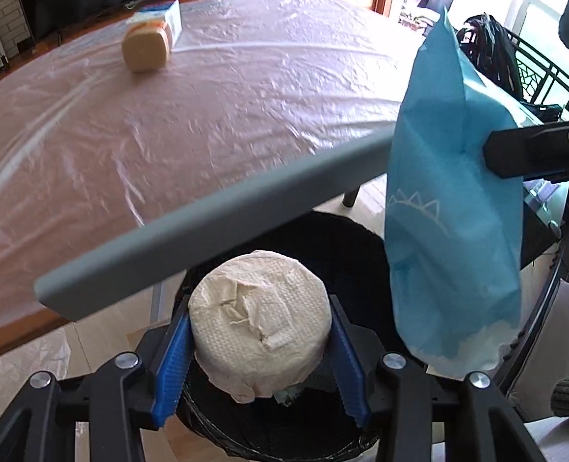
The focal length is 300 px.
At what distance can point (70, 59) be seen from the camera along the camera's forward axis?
10.60 inches

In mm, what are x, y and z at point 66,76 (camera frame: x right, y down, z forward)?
(-243, -179, 241)

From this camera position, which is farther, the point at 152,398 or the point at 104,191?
the point at 104,191

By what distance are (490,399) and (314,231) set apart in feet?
0.76

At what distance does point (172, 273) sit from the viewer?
0.452ft

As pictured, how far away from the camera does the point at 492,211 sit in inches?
3.81

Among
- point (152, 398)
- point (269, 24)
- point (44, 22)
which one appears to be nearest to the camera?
point (152, 398)

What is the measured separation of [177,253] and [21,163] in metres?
0.17

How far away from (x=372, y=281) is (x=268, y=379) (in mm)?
215

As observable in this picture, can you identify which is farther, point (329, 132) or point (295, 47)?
point (295, 47)

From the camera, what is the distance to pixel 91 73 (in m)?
0.24

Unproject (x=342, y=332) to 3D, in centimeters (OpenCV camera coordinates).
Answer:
(1.9, 3.3, 9.3)

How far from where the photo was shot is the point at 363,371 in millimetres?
73

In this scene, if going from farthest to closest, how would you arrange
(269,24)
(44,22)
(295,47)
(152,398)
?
1. (44,22)
2. (269,24)
3. (295,47)
4. (152,398)

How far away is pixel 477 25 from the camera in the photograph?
1.21m

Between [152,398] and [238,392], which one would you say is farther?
[238,392]

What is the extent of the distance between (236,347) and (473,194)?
103 mm

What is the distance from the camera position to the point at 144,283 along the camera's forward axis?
131 millimetres

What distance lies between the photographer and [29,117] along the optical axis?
0.20 metres

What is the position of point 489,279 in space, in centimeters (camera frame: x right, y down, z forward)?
(8.0, 1.8, 9.6)

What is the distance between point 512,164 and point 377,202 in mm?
1137

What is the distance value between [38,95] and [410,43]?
456mm

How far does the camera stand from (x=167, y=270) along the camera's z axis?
0.13 metres
